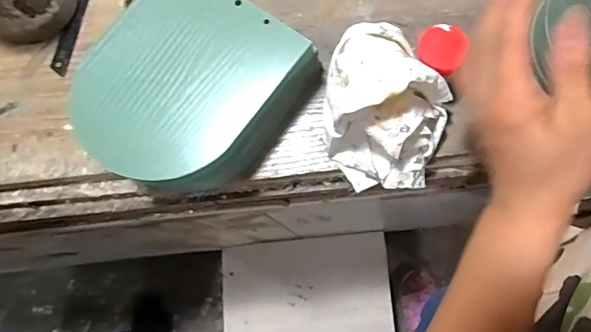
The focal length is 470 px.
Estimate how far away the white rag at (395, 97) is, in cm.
38.6
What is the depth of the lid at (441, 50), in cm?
39.0
